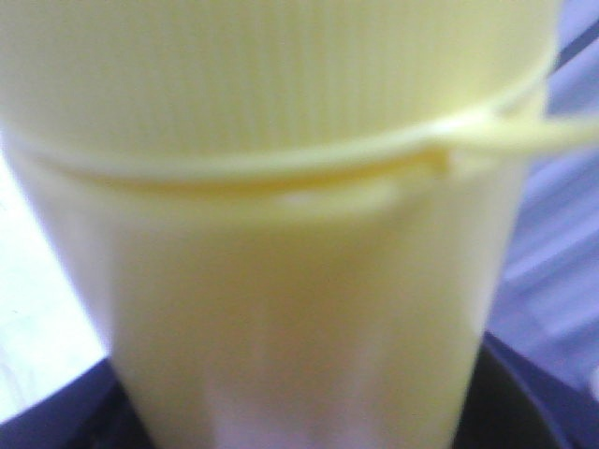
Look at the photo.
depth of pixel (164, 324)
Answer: Roughly 0.063 m.
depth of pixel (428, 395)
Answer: Roughly 0.073 m.
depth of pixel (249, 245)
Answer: Roughly 0.062 m.
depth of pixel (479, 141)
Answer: Roughly 0.145 m.
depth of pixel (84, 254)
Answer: Roughly 0.080 m.
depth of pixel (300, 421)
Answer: Roughly 0.074 m.
